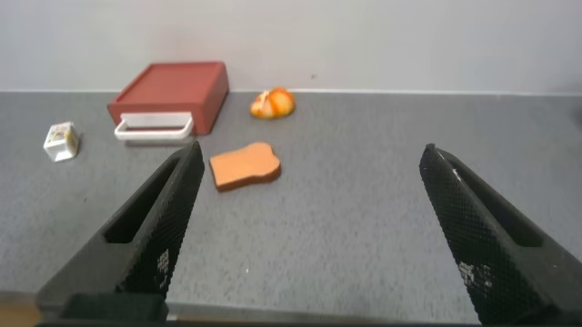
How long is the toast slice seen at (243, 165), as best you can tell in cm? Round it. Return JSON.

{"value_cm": 12}

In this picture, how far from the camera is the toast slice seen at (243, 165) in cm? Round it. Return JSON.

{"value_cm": 52}

